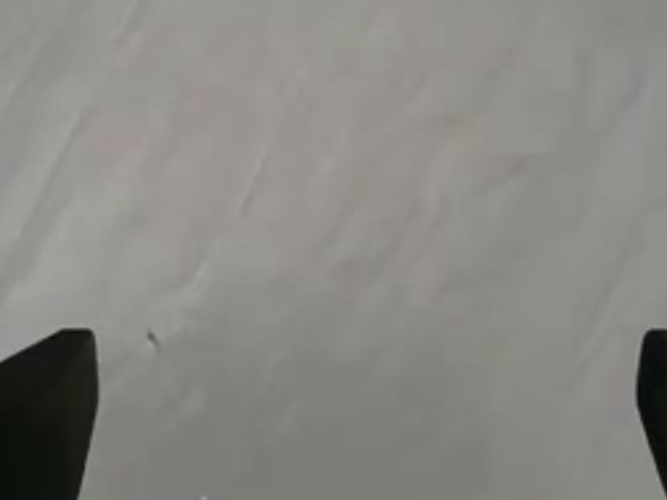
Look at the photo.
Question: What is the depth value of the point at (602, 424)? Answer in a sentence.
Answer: The z-distance from the camera to the point at (602, 424) is 20.7 cm.

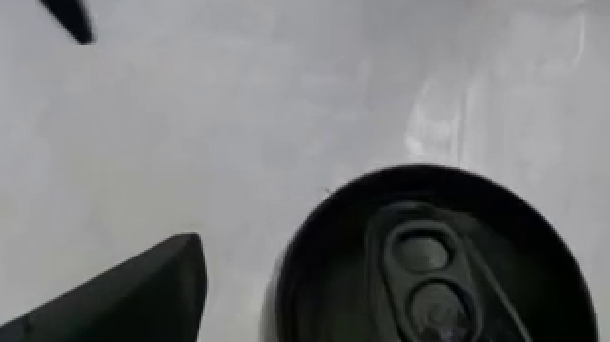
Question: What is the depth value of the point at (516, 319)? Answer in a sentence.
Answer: The z-distance from the camera to the point at (516, 319) is 24.6 cm.

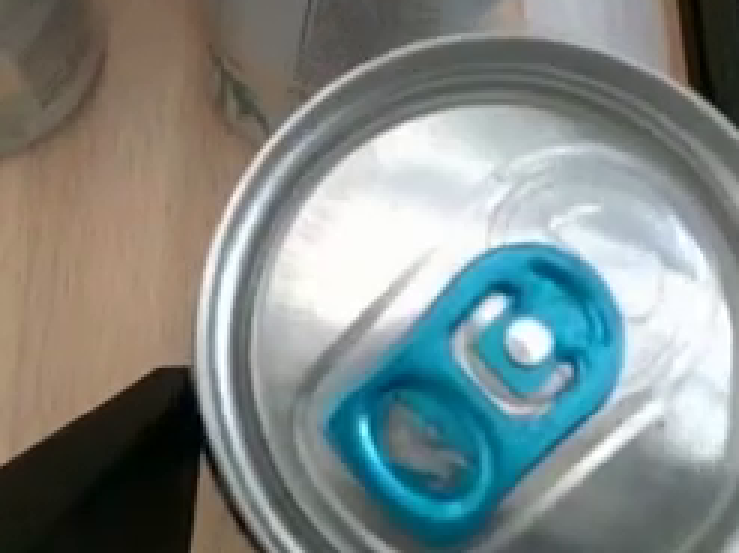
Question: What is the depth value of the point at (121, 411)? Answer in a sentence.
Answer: The z-distance from the camera to the point at (121, 411) is 9.4 cm.

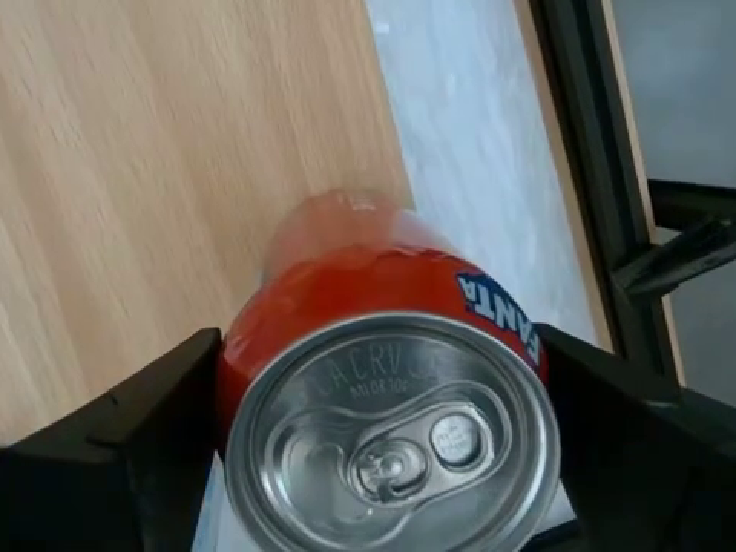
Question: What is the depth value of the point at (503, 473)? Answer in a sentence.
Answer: The z-distance from the camera to the point at (503, 473) is 8.1 cm.

